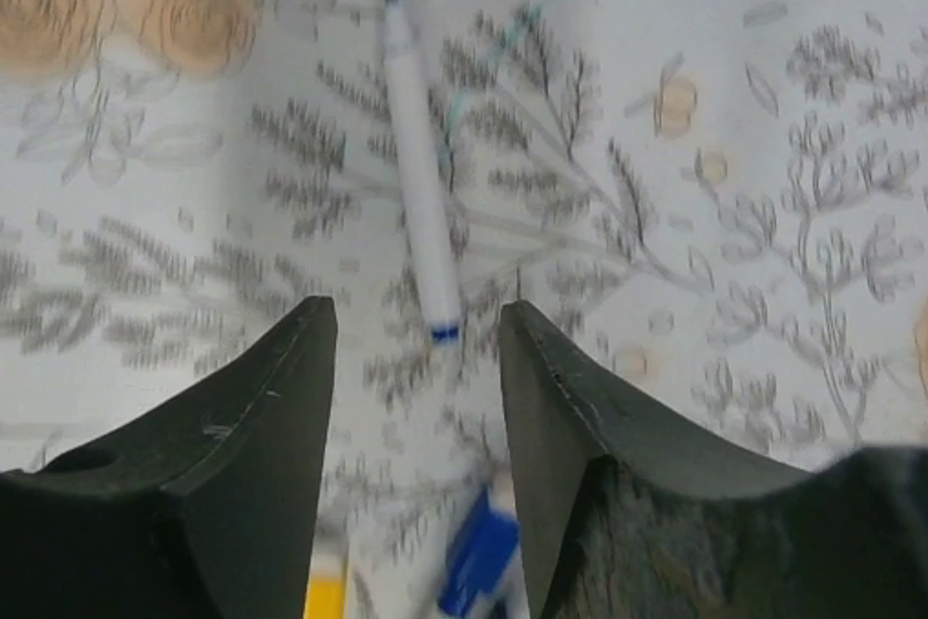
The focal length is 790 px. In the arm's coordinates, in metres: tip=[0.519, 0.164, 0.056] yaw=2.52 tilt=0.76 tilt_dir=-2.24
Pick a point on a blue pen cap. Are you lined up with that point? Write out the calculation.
Blue pen cap: at (485, 546)
Where the gripper would land if lowered straight down: (410, 273)
Offset right in the picture ≈ 0.018 m
Offset up in the picture ≈ -0.070 m
Picture right, in the arm's axes = (cos(yaw), sin(yaw)) = (cos(2.52), sin(2.52)) = (-0.813, 0.582)
Picture up, in the arm's axes = (-sin(yaw), cos(yaw)) = (-0.582, -0.813)
Move = offset right × picture right + offset up × picture up = 0.018 × (-0.813, 0.582) + (-0.070) × (-0.582, -0.813) = (0.026, 0.067) m
Goal = tip + move = (0.519, 0.164) + (0.026, 0.067) = (0.545, 0.231) m
Length of the move = √(0.026² + 0.067²) = 0.072 m
Lined up (within 0.02 m)? 0.072 ≥ 0.02, so no
